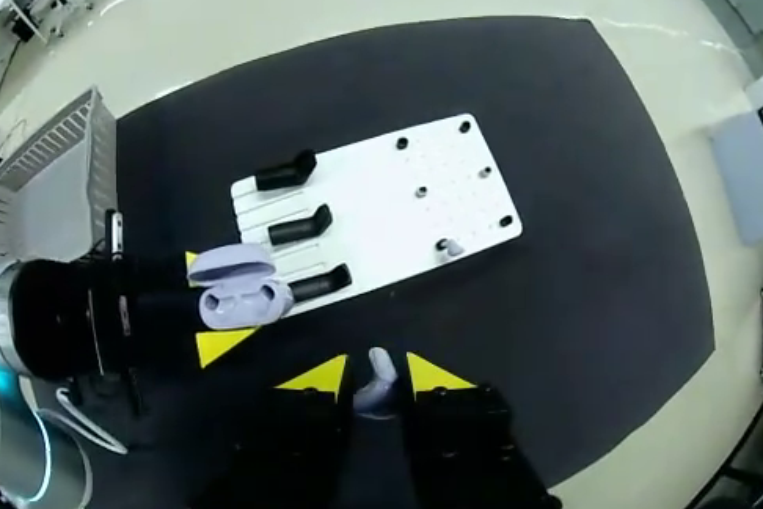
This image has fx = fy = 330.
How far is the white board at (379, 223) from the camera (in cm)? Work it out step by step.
Real size ≈ 15.9 cm
Opposite edges: (353, 143), (397, 280)
Size in the image = sqrt((397 - 353)^2 + (280 - 143)^2) = 144 px
Distance from the camera = focal length * real size / size in the image = 330 * 15.9 / 144 = 36.4 cm
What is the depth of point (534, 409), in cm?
32.3
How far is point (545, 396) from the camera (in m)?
0.33
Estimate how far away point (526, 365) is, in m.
0.33
